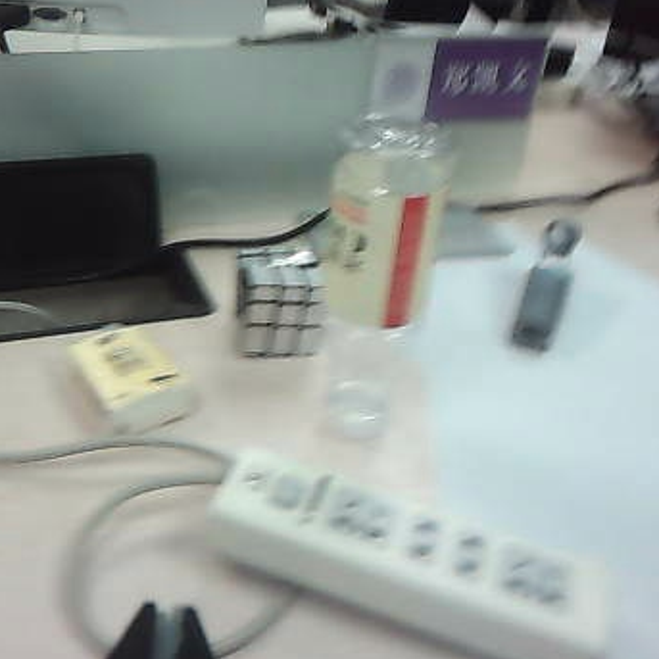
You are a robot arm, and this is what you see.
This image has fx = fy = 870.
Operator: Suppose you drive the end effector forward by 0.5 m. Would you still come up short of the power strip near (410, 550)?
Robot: No.
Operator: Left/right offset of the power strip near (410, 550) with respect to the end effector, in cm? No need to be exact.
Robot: 8 to the right
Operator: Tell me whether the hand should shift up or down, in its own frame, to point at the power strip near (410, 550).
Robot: down
